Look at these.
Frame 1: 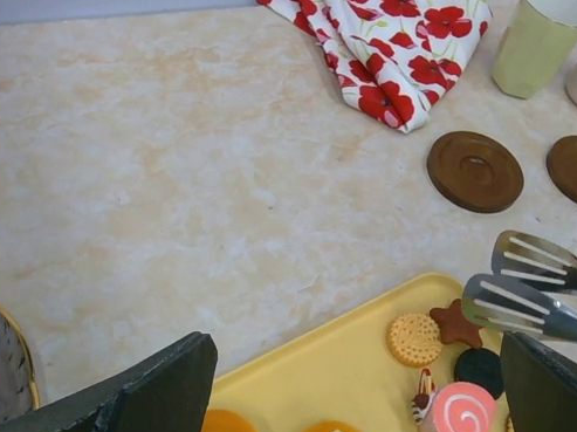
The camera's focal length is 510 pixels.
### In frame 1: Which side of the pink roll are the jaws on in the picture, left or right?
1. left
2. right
1

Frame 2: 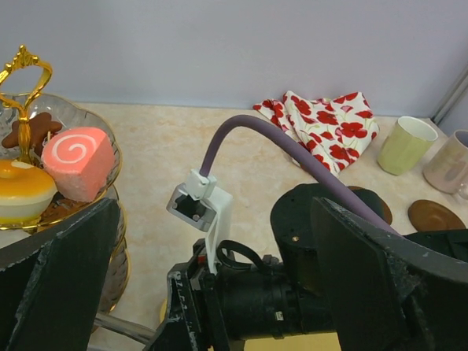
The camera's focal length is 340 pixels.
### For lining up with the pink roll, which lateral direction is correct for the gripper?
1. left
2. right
1

